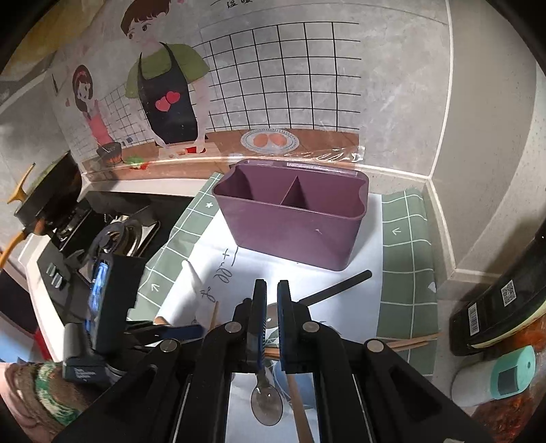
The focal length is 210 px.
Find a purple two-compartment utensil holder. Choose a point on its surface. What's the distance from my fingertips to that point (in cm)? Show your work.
Where the fingertips would meet: pixel (273, 289), depth ~ 12.9 cm
Purple two-compartment utensil holder: pixel (290, 218), depth ~ 23.4 cm
Ahead = object depth - fingertip depth = 23.4 - 12.9 = 10.5 cm
Right of the fingertips ~ 1.9 cm
Down from the fingertips ~ -5.1 cm
Total distance = sqrt(ahead**2 + right**2 + down**2) = sqrt(10.5**2 + 1.9**2 + (-5.1)**2) = 11.8 cm
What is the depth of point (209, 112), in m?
0.357
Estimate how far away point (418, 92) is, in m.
0.205
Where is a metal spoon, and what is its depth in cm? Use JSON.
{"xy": [266, 402], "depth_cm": 17.5}
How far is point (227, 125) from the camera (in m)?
0.372
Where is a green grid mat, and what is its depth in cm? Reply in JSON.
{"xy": [406, 256], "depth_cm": 26.0}
